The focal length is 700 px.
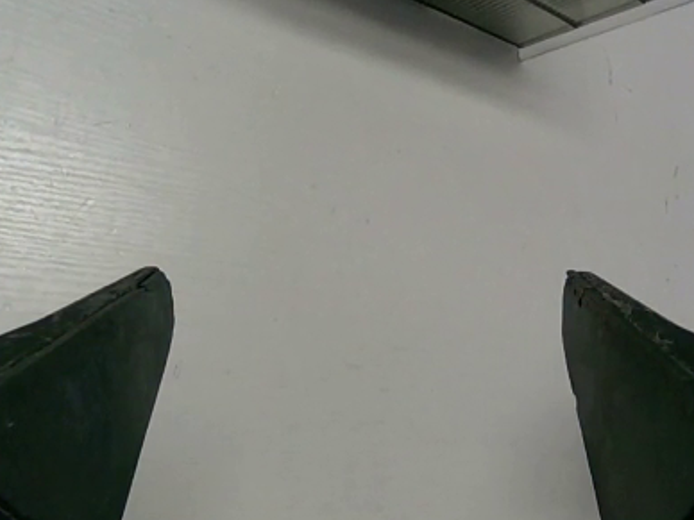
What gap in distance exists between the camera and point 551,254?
1.668ft

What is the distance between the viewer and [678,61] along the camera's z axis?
667 millimetres

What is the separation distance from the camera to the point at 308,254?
0.38 m

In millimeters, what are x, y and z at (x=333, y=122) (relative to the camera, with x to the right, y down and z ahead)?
(-7, -78, 395)

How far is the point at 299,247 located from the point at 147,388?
236mm

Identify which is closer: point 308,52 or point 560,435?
point 308,52

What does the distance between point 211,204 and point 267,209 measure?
31 millimetres

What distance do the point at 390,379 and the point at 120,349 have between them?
0.956 ft

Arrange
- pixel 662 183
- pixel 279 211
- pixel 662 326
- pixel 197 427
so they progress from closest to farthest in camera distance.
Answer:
pixel 662 326 < pixel 197 427 < pixel 279 211 < pixel 662 183

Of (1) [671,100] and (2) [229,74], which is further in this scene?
(1) [671,100]

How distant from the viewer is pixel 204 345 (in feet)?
1.11

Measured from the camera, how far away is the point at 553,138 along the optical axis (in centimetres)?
52.3

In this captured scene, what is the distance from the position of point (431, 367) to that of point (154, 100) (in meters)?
0.22

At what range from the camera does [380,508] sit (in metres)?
0.39

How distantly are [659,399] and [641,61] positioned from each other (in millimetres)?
608

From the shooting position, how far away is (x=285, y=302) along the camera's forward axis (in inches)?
14.45

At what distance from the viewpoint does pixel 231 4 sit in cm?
36.0

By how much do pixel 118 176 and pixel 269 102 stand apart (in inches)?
3.62

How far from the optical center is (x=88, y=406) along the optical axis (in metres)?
0.11

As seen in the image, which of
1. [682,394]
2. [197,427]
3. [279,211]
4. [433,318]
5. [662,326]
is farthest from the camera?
[433,318]

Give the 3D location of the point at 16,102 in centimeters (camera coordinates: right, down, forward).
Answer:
(-13.7, -6.6, 29.4)

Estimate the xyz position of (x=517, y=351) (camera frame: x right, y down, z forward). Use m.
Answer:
(0.116, 0.061, 0.475)

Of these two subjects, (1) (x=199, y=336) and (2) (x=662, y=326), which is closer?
(2) (x=662, y=326)
